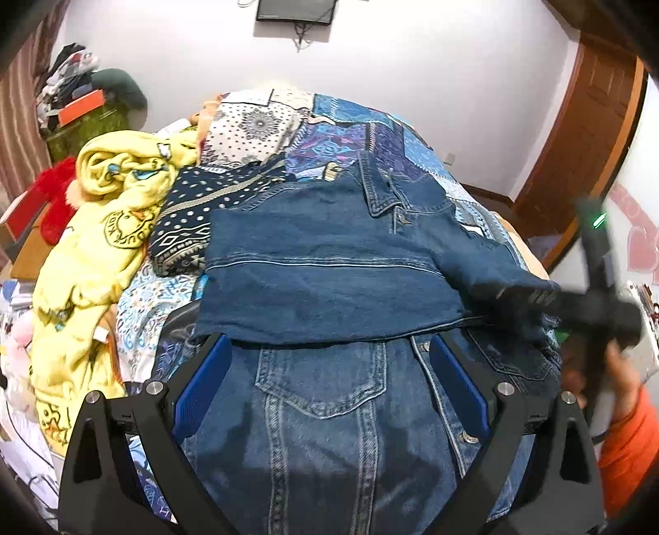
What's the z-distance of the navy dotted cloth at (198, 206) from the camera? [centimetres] 33.7 centimetres.
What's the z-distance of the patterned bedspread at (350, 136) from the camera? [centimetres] 56.5 centimetres.
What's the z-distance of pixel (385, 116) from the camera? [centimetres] 70.3 centimetres.
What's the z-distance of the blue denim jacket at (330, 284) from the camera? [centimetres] 26.6 centimetres.
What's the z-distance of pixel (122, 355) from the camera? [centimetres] 22.2 centimetres.
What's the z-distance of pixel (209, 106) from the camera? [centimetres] 49.2 centimetres.
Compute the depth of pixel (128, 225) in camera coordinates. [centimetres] 29.0 centimetres.
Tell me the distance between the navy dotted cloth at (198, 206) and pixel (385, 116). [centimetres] 66.3 centimetres.
